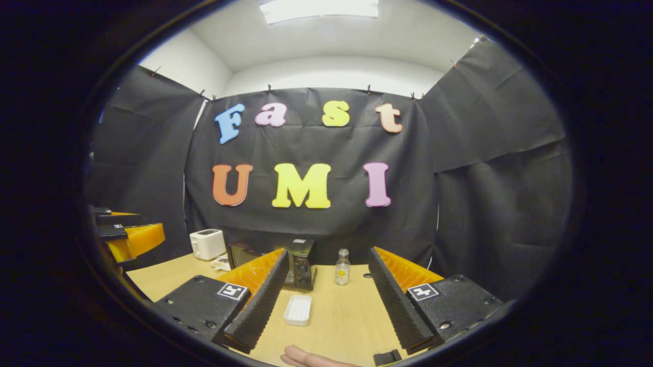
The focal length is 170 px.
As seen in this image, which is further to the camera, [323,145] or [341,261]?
[323,145]

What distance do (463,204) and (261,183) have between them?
1.23m

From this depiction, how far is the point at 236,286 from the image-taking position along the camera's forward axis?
0.07 metres

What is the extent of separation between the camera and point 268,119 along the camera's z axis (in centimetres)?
103.6

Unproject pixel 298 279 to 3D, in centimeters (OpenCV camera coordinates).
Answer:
(-11.0, 39.2, 51.3)

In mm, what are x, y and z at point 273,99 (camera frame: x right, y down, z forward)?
(-431, -787, 1065)

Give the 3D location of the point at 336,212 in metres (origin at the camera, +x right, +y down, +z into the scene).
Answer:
(0.048, 0.170, 0.959)

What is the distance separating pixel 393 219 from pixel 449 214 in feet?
1.21

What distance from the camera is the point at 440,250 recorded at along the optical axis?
0.79m

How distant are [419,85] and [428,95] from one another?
537 millimetres

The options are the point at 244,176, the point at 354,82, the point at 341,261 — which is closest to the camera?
the point at 341,261

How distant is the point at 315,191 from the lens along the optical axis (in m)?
0.99

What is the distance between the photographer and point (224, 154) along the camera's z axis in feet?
3.10

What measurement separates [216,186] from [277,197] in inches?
17.71

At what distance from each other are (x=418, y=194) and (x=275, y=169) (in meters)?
0.94

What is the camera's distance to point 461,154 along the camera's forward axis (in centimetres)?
68.7

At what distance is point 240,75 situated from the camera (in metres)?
1.31

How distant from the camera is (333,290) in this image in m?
0.54

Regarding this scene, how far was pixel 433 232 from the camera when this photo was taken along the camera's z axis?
2.910ft

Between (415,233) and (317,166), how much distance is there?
0.80m

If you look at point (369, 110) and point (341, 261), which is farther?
point (369, 110)

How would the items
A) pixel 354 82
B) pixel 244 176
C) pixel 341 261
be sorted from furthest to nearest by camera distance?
1. pixel 354 82
2. pixel 244 176
3. pixel 341 261
